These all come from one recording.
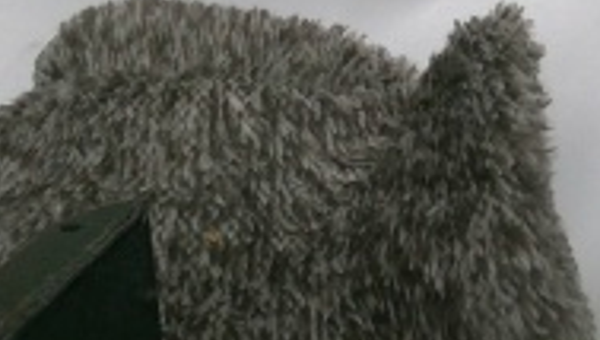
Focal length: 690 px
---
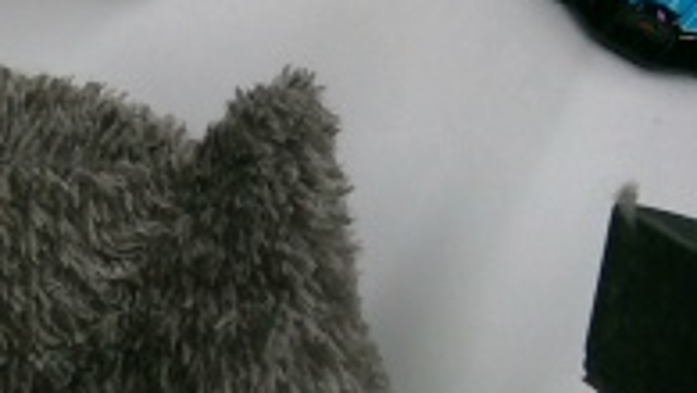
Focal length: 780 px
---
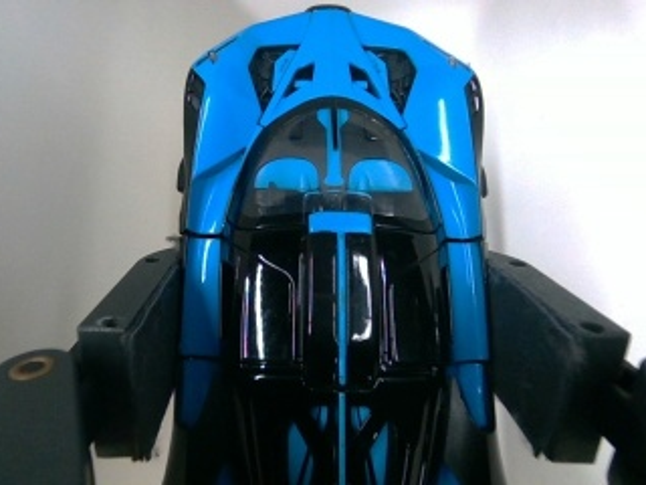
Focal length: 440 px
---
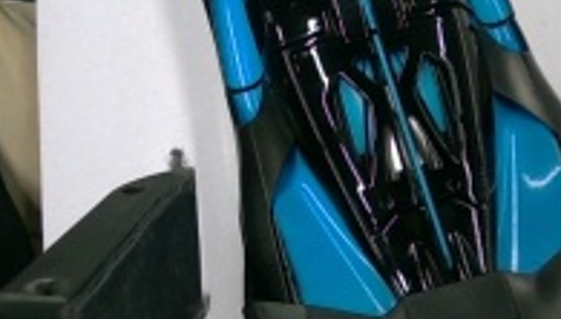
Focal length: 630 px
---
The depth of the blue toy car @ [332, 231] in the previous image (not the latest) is 0.081 meters.
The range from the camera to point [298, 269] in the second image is 0.116 meters.
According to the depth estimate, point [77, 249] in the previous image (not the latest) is 0.185 meters from the camera.
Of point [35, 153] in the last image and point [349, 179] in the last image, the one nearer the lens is point [349, 179] in the last image.
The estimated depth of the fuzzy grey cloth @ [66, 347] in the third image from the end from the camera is 0.120 meters.
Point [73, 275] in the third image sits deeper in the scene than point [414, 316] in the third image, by 0.101 meters.
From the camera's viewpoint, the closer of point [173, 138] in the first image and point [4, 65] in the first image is point [173, 138] in the first image.
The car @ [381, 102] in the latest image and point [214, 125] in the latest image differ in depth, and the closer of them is the car @ [381, 102] in the latest image.
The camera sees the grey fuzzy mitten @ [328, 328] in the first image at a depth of 0.121 meters.
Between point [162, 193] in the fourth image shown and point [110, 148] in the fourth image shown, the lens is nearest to point [162, 193] in the fourth image shown.
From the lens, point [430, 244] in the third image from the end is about 0.173 meters away.
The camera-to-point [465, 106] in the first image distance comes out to 0.126 meters.
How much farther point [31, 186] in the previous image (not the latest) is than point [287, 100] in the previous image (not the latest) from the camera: 0.099 meters.
